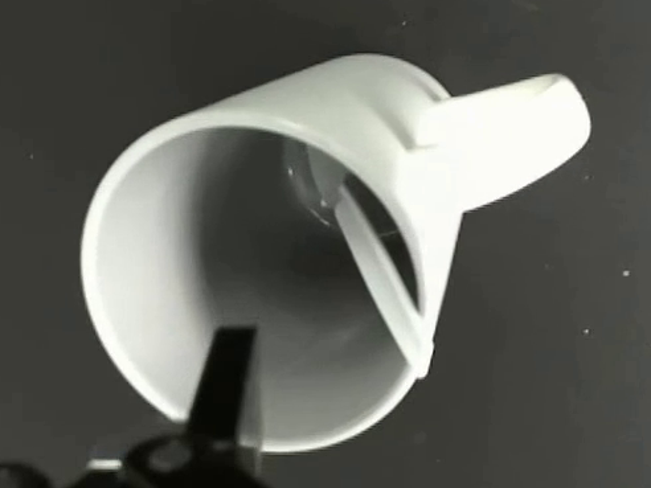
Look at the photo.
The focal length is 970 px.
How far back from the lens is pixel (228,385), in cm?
Approximately 13.5 cm.
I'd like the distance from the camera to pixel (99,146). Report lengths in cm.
Approximately 36.8 cm.
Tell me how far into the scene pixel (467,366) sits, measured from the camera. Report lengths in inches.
Approximately 14.1 in.
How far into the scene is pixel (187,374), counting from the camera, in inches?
Approximately 9.9 in.
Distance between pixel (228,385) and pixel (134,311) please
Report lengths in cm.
Approximately 11.6 cm.
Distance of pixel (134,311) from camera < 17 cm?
No.
